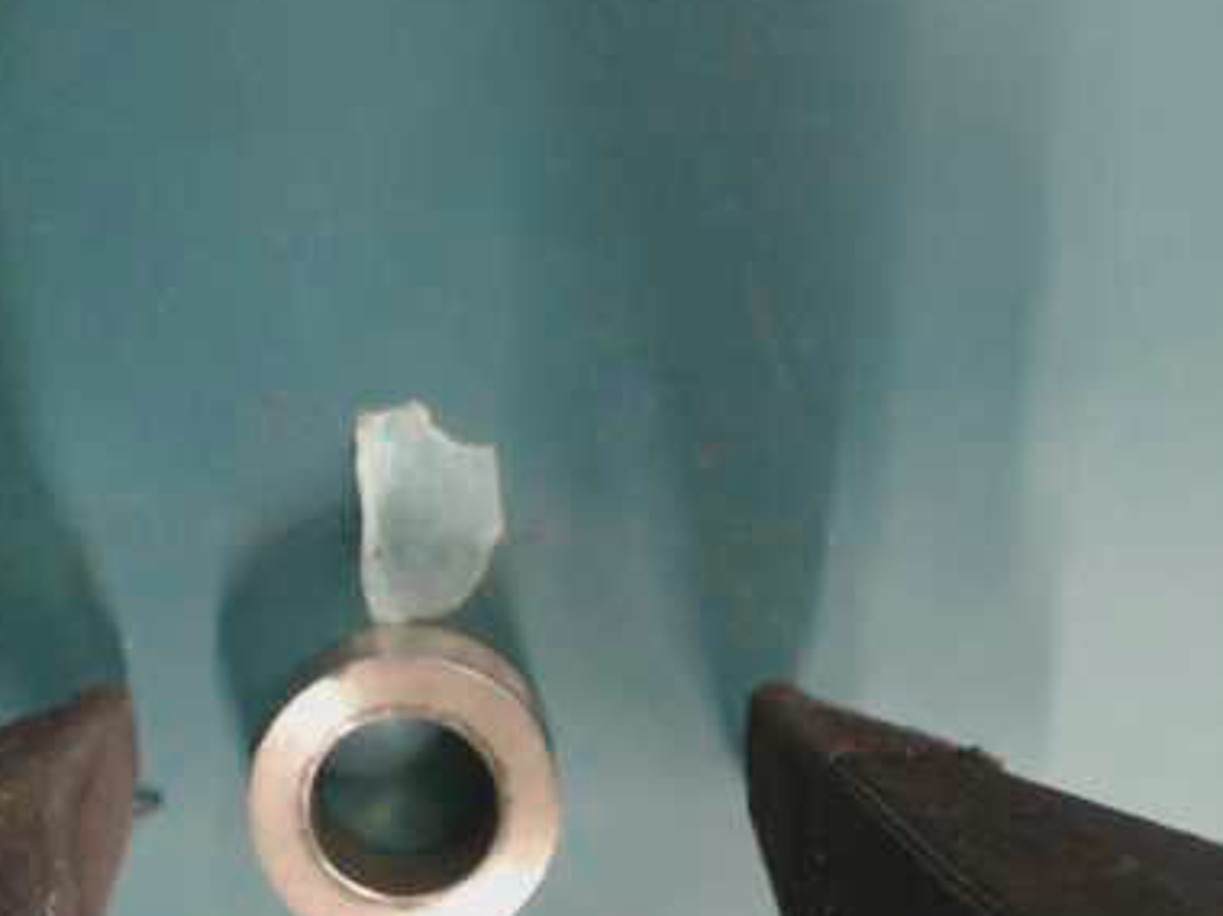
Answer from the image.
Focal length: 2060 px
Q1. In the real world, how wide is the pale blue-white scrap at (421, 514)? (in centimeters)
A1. 1.2 cm, roughly.

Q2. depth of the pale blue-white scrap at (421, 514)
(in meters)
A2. Looks like 0.167 m.

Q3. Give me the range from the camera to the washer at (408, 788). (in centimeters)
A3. The camera is 17.2 cm from the washer at (408, 788).

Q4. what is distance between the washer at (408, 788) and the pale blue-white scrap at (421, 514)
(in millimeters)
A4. Straight line: 23 mm.

